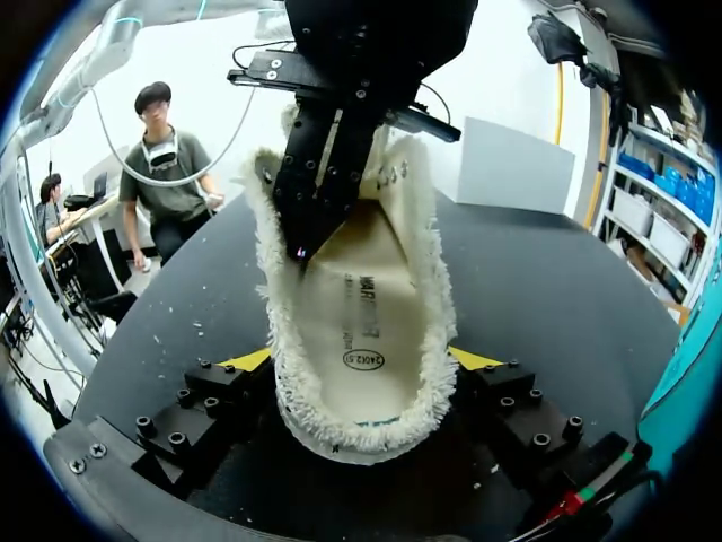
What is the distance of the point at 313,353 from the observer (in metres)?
0.097

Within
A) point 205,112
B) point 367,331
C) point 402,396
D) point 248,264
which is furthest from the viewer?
point 205,112

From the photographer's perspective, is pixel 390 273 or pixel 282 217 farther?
pixel 390 273

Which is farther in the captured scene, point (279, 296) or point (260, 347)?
point (260, 347)

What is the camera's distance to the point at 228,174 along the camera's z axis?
1.454 metres

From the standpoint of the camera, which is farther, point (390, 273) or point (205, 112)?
point (205, 112)

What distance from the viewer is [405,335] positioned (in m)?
0.107

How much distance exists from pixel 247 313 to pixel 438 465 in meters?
0.144

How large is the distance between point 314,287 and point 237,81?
130 mm

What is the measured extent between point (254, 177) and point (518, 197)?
0.419 m

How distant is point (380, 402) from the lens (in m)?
0.077

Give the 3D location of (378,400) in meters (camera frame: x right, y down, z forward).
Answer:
(0.006, 0.049, 0.078)

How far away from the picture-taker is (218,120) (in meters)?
1.202

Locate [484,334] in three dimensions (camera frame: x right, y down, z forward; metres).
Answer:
(0.078, 0.043, 0.135)

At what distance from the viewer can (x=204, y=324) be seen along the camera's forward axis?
0.444 feet

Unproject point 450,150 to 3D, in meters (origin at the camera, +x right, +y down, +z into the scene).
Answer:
(0.145, -0.193, 0.342)

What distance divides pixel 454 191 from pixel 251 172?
32.9 cm

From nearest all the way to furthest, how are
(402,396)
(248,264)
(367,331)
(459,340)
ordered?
1. (402,396)
2. (367,331)
3. (459,340)
4. (248,264)

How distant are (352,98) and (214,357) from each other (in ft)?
0.529

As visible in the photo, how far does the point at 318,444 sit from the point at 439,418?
40 mm

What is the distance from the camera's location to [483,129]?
281mm

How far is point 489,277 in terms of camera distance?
187 millimetres

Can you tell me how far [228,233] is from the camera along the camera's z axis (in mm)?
255
